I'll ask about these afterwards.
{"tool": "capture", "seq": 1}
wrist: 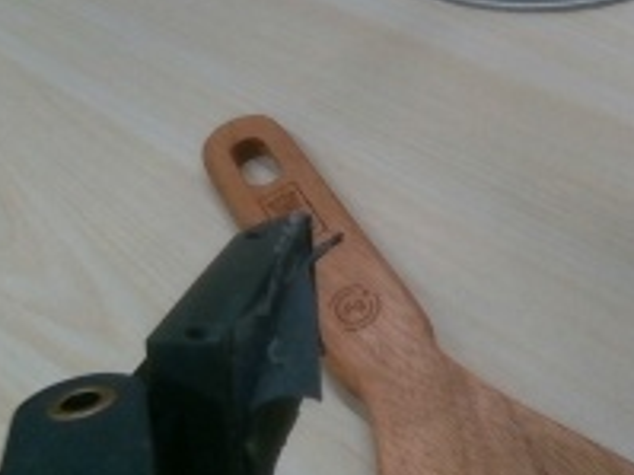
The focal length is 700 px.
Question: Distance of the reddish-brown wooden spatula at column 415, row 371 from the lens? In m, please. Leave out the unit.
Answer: 0.143

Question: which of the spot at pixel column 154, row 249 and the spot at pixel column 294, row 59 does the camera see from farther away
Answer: spot at pixel column 294, row 59

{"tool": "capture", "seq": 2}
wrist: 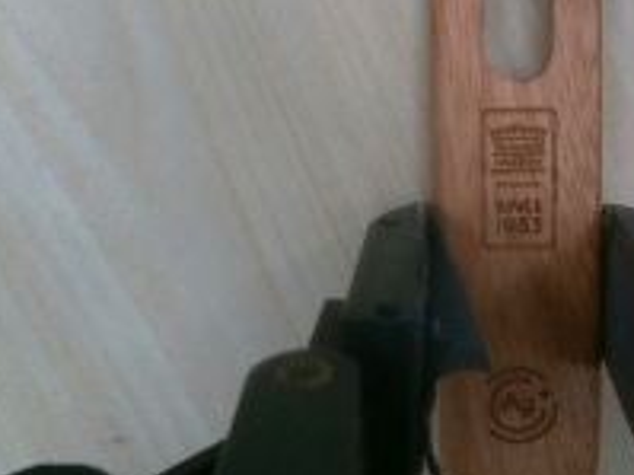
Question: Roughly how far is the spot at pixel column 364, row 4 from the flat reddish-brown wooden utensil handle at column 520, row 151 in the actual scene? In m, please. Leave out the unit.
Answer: 0.038

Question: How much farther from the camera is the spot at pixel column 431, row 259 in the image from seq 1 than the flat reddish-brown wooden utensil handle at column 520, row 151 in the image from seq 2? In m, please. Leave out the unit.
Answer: 0.089

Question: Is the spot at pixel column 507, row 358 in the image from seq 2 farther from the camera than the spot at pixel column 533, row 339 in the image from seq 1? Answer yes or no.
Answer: No.

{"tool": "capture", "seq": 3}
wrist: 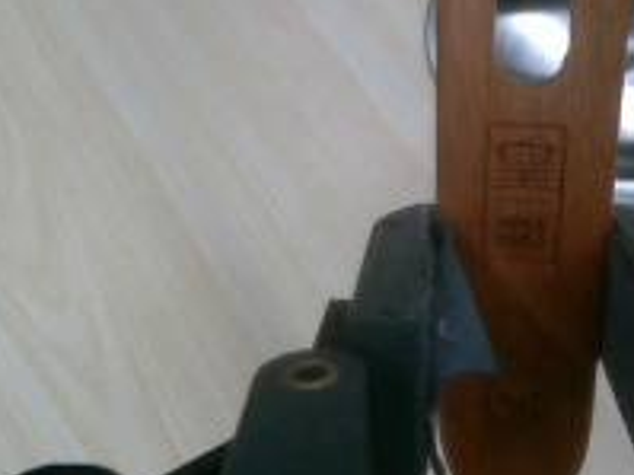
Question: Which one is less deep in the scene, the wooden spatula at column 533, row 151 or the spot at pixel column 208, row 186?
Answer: wooden spatula at column 533, row 151

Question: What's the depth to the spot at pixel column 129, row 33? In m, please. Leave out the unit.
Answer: 0.282

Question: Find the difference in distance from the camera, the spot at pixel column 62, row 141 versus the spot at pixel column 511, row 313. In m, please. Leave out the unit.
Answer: 0.174

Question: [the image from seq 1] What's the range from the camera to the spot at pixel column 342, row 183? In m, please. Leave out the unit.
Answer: 0.193

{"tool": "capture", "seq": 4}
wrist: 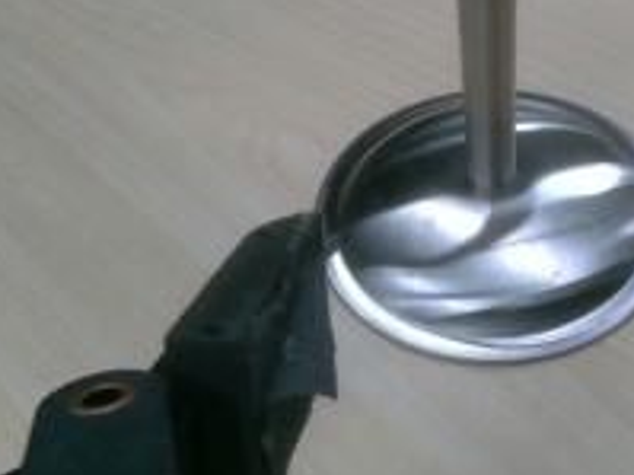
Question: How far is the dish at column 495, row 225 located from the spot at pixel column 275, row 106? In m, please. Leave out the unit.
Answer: 0.134

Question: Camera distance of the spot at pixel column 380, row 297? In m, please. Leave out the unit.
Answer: 0.261

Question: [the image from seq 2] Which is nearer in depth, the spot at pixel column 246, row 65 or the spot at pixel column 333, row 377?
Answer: spot at pixel column 333, row 377

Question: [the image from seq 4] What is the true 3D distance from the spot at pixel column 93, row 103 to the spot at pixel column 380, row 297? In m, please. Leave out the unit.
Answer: 0.199

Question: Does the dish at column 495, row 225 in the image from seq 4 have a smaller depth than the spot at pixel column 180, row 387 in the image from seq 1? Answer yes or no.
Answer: No.

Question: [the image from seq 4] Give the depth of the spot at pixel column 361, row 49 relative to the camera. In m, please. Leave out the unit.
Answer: 0.368

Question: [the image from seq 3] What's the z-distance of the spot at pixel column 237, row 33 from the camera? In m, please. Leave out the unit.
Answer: 0.278

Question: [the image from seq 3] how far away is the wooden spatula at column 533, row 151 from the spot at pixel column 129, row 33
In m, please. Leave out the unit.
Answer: 0.229

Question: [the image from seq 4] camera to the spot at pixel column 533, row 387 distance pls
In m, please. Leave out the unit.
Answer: 0.230

